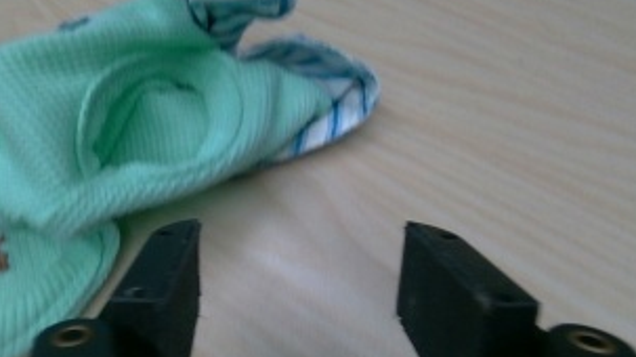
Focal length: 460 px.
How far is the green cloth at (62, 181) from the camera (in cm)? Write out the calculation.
Actual size ≈ 8.9 cm
Edges: (25, 39), (92, 295)
Size in the image = sqrt((92 - 25)^2 + (295 - 39)^2) = 265 px
Distance = focal length * actual size / size in the image = 460 * 8.9 / 265 = 15.4 cm
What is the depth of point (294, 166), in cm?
18.9
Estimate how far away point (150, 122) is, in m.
0.174
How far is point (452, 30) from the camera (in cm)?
23.3
